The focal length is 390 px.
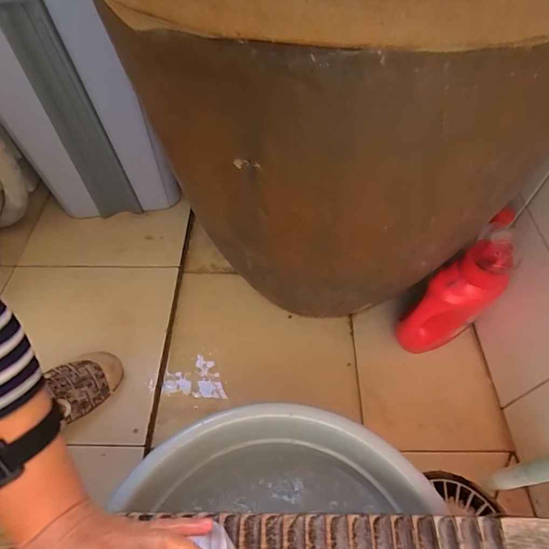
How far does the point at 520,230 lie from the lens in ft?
1.717

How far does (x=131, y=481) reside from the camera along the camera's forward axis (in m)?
0.412

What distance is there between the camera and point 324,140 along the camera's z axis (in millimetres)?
262

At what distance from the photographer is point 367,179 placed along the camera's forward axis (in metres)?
0.289

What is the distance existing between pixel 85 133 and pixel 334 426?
0.551 metres

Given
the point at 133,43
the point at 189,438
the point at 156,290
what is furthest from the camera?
the point at 156,290

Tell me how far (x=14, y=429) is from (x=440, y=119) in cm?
37.3

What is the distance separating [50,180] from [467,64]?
0.691 m

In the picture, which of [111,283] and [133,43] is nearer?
[133,43]

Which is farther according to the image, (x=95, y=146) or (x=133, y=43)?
(x=95, y=146)

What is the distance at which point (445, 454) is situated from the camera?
0.533 m

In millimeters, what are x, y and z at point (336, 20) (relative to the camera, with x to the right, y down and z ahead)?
(31, -127, 193)

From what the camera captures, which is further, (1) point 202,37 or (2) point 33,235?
(2) point 33,235

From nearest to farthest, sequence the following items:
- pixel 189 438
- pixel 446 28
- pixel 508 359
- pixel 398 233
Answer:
1. pixel 446 28
2. pixel 398 233
3. pixel 189 438
4. pixel 508 359

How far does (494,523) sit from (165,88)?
47.7 centimetres

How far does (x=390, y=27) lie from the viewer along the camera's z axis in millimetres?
191

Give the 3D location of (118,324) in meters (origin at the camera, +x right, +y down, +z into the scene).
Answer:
(-0.263, 0.084, 0.654)

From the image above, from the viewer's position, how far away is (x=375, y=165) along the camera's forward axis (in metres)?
0.277

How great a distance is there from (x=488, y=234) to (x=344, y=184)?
257 mm

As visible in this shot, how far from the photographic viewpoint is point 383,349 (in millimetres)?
629

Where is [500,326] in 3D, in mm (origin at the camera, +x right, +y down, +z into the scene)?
(342, 78, 586)

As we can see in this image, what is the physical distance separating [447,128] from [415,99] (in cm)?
3.6

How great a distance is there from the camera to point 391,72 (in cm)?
21.3
